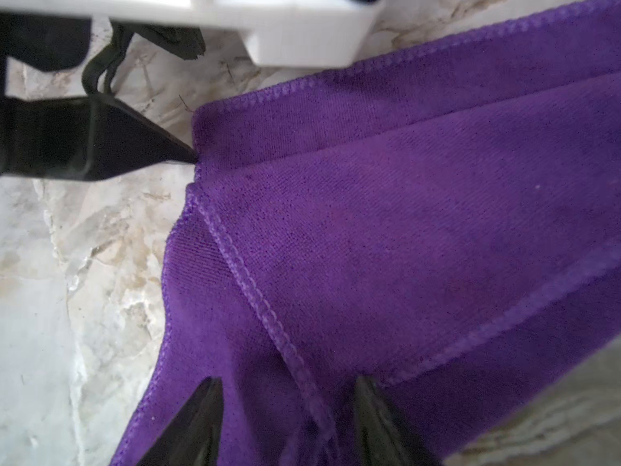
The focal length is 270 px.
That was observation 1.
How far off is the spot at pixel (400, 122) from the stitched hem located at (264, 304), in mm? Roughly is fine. 93 mm
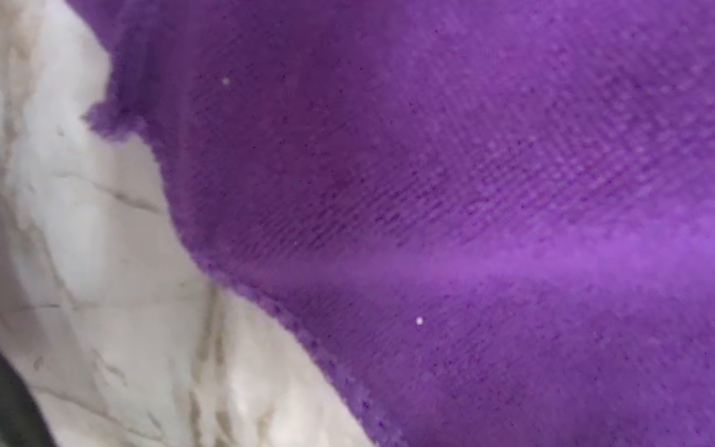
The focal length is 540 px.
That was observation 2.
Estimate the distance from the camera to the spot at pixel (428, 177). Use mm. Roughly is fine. 82 mm
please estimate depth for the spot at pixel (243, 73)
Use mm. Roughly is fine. 93 mm
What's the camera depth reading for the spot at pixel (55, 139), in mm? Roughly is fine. 121 mm
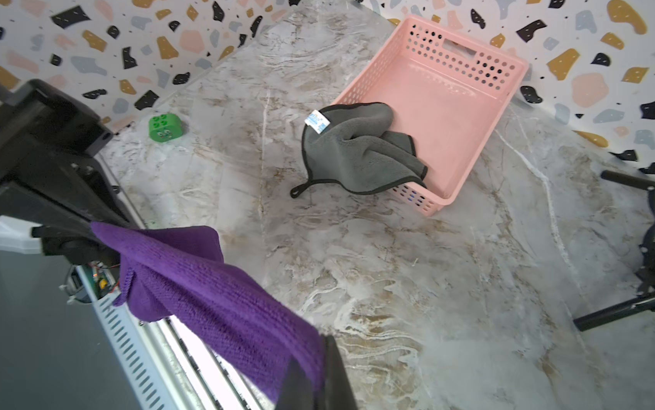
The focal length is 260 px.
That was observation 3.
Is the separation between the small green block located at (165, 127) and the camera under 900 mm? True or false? True
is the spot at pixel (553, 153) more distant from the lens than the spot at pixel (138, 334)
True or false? True
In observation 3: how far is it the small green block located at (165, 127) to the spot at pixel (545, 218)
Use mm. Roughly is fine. 733 mm
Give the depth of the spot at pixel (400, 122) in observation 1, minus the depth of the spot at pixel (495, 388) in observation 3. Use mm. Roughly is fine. -252 mm
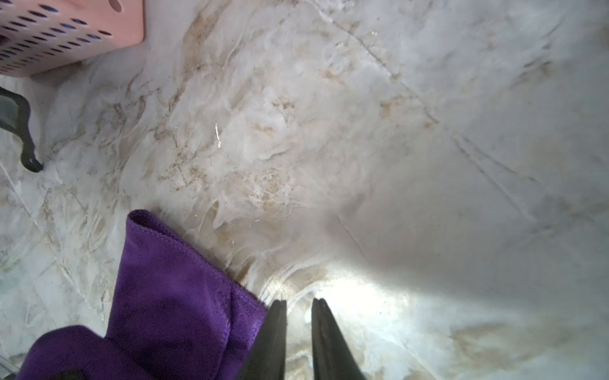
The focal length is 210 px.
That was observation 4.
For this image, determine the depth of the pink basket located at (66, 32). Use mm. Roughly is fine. 167 mm
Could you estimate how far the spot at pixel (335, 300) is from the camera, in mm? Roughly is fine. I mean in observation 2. 99 mm
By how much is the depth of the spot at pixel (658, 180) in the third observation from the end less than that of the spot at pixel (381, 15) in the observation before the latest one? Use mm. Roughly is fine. 633 mm
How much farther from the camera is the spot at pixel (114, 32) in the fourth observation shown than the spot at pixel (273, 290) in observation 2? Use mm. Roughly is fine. 61 mm
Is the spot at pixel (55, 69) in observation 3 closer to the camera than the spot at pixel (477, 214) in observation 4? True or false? False
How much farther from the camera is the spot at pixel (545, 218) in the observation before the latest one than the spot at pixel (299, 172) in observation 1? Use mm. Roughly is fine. 349 mm
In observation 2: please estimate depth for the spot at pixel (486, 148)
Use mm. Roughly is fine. 77 mm
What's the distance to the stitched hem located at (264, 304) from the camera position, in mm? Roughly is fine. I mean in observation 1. 106 mm
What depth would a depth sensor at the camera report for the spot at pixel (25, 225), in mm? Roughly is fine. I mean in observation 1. 161 mm
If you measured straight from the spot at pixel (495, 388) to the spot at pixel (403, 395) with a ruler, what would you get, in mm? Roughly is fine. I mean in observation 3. 128 mm
